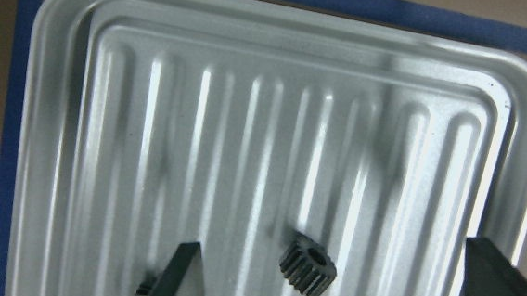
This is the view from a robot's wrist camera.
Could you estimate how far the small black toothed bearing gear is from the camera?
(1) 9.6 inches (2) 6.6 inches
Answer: (2) 6.6 inches
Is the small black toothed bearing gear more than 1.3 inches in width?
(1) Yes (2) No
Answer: (2) No
